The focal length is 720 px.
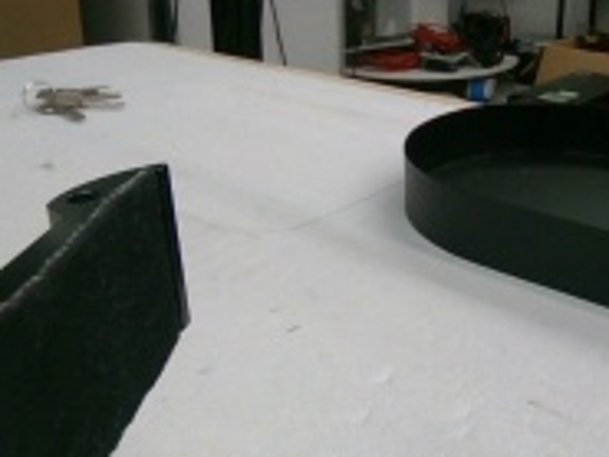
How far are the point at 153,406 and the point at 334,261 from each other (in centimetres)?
9.8

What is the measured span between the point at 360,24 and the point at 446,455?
122.96 inches

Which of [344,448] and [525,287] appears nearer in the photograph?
[344,448]

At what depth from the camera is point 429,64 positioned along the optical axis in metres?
2.895

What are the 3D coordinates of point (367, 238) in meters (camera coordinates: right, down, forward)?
(0.028, 0.004, 0.311)

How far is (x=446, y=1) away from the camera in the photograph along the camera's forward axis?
3.248 metres

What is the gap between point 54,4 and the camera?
6.978 ft

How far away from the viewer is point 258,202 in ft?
1.160

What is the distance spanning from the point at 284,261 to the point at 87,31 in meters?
2.513

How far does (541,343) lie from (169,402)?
0.115 metres

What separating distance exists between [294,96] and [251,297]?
0.290m

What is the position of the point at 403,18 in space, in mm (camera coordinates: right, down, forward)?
(441, -947, 3137)

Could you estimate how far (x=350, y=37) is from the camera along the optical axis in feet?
10.164

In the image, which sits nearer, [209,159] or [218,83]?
[209,159]

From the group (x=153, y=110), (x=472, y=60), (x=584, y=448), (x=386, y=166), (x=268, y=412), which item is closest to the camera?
(x=584, y=448)

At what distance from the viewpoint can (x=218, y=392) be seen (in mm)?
222

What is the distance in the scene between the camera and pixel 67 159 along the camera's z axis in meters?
0.425

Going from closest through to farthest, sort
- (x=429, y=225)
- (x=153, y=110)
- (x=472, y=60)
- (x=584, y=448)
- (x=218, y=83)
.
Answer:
(x=584, y=448) → (x=429, y=225) → (x=153, y=110) → (x=218, y=83) → (x=472, y=60)

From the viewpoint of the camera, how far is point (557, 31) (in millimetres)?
3117

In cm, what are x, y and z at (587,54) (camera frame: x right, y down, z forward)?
(99.3, -61.3, 236.2)

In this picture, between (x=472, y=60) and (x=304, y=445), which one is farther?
(x=472, y=60)

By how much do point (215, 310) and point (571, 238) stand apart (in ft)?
0.420

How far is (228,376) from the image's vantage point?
229 mm
